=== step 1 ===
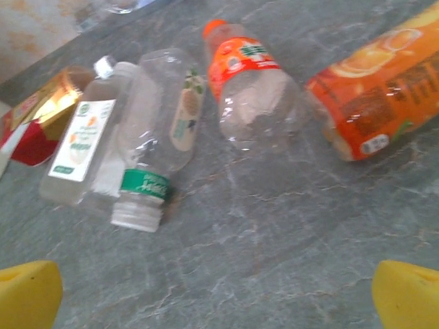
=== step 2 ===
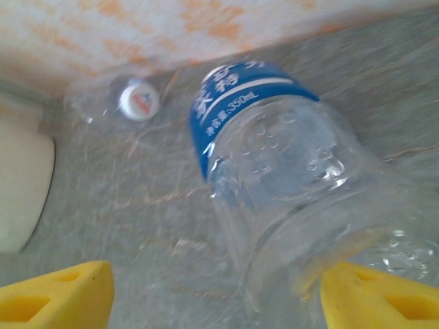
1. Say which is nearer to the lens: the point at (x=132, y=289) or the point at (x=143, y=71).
point at (x=132, y=289)
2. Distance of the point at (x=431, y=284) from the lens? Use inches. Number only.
4.8
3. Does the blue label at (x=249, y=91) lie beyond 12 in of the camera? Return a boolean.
false
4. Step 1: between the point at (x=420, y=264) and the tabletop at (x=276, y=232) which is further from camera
tabletop at (x=276, y=232)
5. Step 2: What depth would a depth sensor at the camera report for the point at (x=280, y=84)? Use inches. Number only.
5.7
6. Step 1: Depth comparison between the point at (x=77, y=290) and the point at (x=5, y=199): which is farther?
point at (x=5, y=199)
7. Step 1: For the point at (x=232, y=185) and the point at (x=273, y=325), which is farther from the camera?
point at (x=232, y=185)
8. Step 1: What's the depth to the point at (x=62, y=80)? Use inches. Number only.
14.0
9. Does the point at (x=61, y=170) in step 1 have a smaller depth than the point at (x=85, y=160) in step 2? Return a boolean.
true
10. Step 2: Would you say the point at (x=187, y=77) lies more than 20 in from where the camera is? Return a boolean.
false
